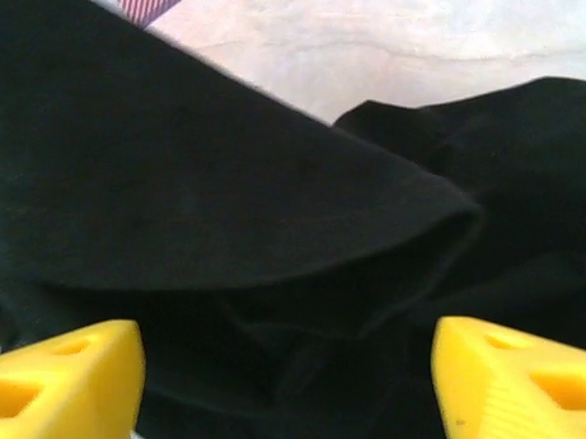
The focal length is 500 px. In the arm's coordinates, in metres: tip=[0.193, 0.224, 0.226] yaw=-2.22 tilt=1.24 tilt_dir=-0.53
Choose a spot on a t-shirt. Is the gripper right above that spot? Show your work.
T-shirt: at (196, 194)
Going straight down, the gripper lands: below the picture
Error right in the picture ≈ -0.016 m
Error up in the picture ≈ 0.031 m
Picture right, in the arm's axes = (cos(yaw), sin(yaw)) = (cos(-2.22), sin(-2.22)) = (-0.605, -0.797)
Picture up, in the arm's axes = (-sin(yaw), cos(yaw)) = (0.797, -0.605)
Move = error right · picture right + error up · picture up = -0.016 · (-0.605, -0.797) + 0.031 · (0.797, -0.605) = (0.034, -0.006) m
New position = tip + move = (0.193, 0.224) + (0.034, -0.006) = (0.227, 0.218) m
Length of the move = √(0.034² + (-0.006)²) = 0.035 m
Lined up (within 0.02 m)? 0.035 ≥ 0.02, so no
